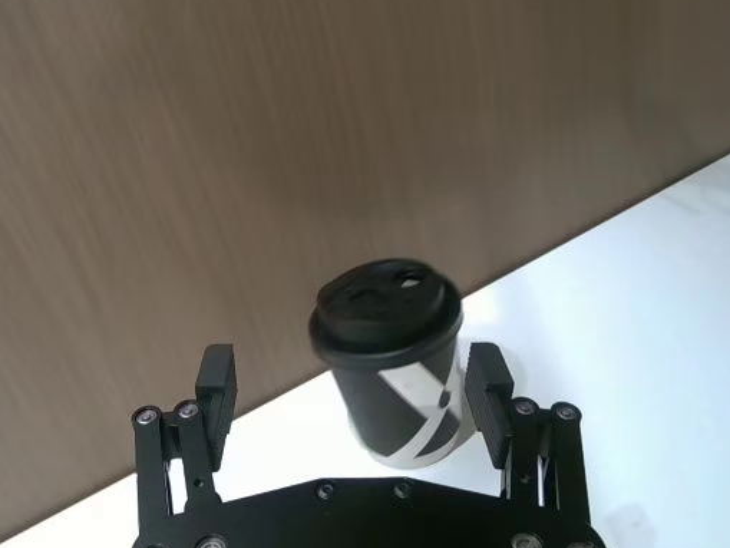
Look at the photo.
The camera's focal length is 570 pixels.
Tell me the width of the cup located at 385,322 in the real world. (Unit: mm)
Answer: 71 mm
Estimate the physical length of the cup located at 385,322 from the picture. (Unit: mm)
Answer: 122 mm
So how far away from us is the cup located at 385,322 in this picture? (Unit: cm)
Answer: 29 cm
